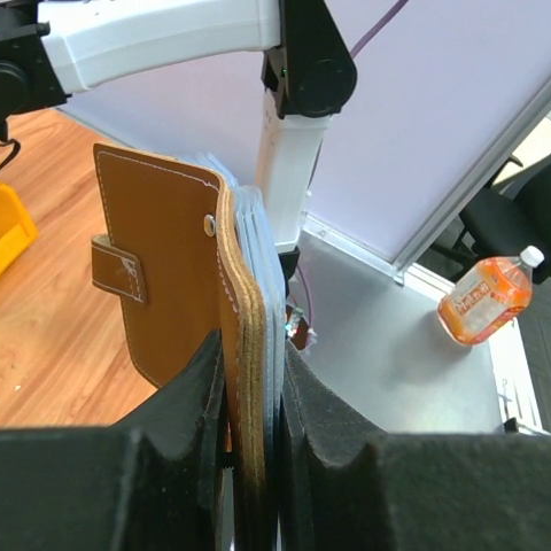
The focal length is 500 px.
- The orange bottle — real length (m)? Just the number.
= 0.202
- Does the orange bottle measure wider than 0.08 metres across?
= Yep.
